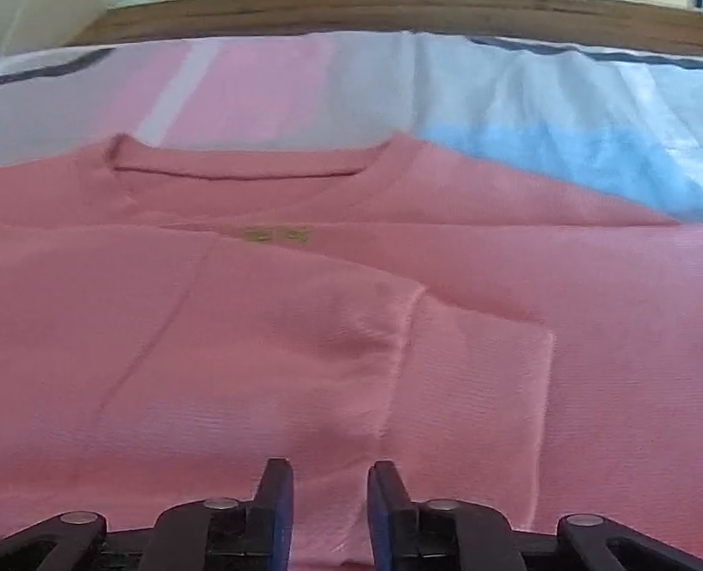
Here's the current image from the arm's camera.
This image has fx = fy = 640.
From the camera's point of view, is the pink sweater located at x=179, y=346 more than 50 centimetres away? (Y/N)
Answer: N
what depth is pixel x=13, y=236 at
I need it in centimetres. Roughly is fine.
Answer: 31 centimetres
Let me know whether pixel x=526, y=181 is farther from the camera than 10 centimetres. (Y/N)
Answer: Y
